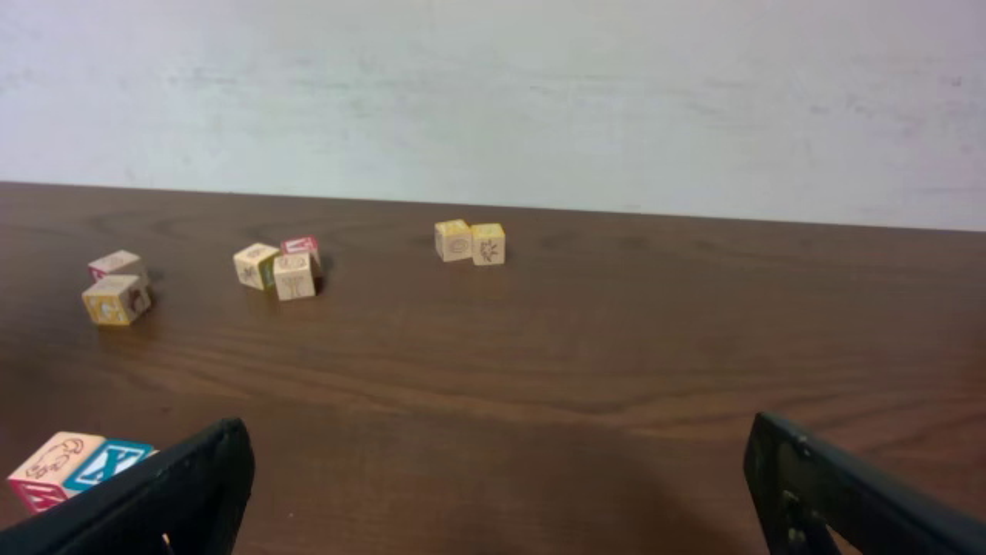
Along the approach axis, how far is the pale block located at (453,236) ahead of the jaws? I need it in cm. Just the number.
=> 38.2
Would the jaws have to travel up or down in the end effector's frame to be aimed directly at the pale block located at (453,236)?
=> down
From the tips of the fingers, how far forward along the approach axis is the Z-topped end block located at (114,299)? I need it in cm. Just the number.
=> 27.2
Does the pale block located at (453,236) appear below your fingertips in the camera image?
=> no
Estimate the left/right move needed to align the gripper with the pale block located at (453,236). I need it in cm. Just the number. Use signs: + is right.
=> -3.6
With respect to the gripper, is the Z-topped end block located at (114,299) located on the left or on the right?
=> left
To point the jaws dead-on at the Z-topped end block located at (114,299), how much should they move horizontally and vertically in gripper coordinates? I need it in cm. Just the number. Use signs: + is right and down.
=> [-29.5, 10.8]
